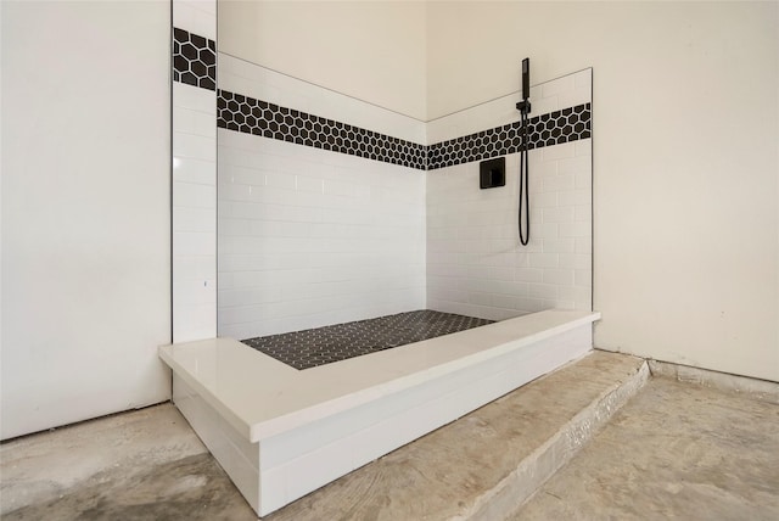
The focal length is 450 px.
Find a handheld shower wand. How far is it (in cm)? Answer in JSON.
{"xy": [523, 156], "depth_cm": 211.8}
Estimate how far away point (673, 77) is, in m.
1.731
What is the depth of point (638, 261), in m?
1.815
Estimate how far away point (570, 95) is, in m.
1.995
